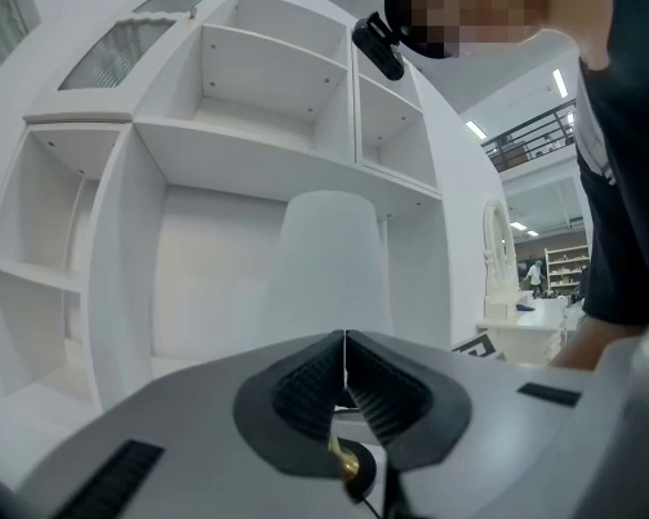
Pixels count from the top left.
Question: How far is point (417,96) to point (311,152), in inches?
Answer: 21.0 inches

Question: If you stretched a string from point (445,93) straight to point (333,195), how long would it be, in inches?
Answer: 238.3 inches

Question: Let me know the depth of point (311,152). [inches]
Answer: 12.1 inches

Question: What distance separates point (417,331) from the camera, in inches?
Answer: 20.8 inches

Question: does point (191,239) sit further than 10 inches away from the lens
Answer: Yes

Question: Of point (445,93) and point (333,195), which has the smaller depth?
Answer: Point (333,195)

